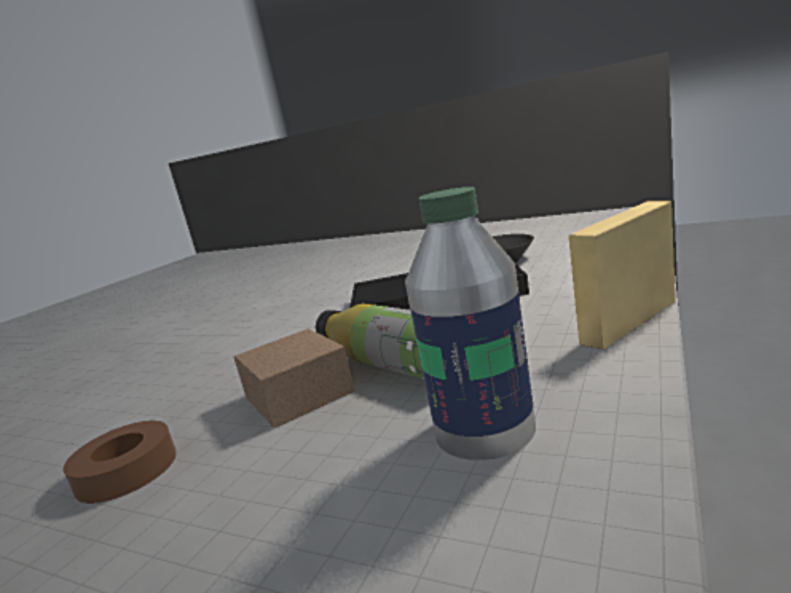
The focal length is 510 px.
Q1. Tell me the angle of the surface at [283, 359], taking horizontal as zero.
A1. ~0°.

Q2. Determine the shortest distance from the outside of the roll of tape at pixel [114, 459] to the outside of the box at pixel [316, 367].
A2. ~0.061 meters.

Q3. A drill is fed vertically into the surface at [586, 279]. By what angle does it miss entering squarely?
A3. ~90°.

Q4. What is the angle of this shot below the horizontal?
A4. ~16°.

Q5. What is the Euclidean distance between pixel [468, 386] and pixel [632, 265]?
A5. ~0.198 meters.

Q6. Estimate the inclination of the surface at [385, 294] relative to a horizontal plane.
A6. ~2°.

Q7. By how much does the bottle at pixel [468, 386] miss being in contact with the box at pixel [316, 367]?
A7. ~0.088 meters.

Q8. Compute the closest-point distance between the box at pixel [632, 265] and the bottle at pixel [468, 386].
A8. ~0.096 meters.

